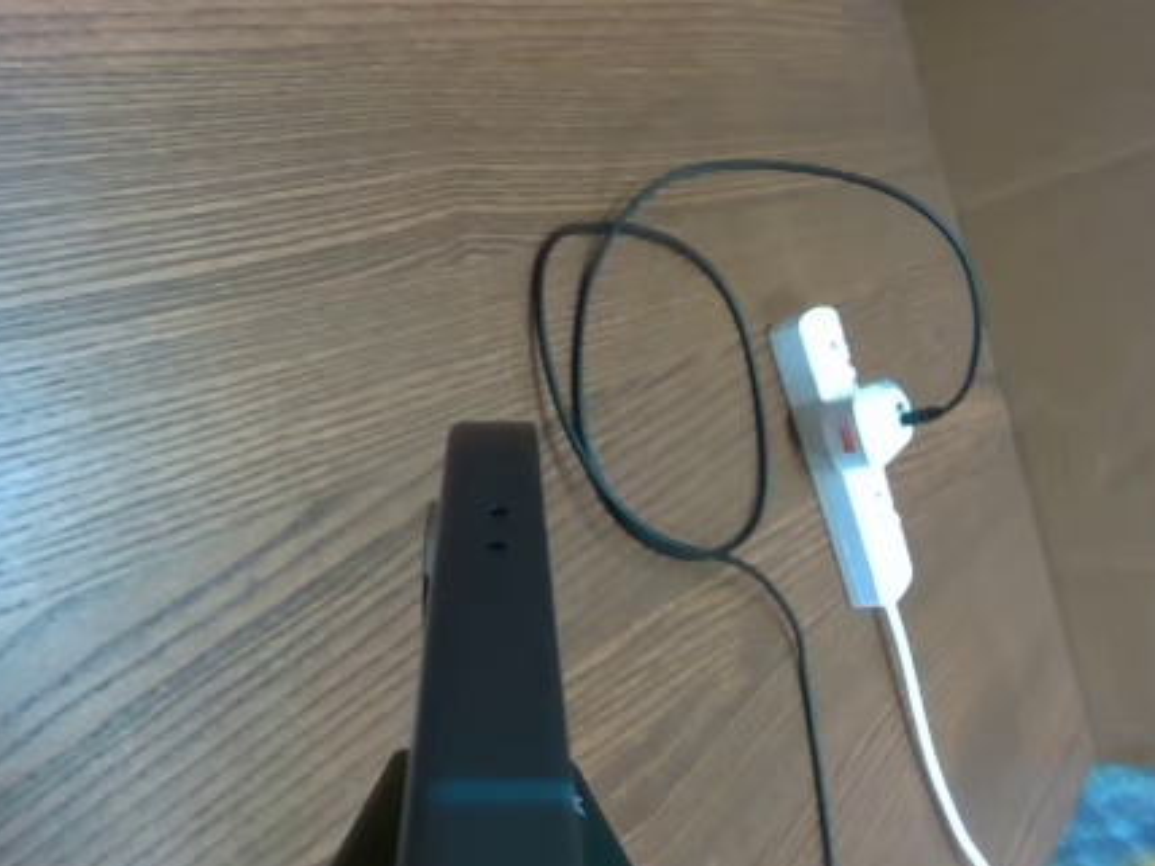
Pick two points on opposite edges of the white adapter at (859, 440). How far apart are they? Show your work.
Physical span ≈ 20.4 cm
Edges: (819, 309), (905, 588)
Apparent span = √((905 - 819)² + (588 - 309)²) = 292 px
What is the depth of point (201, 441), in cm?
31.5
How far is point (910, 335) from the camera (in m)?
0.742
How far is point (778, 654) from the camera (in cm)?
54.5
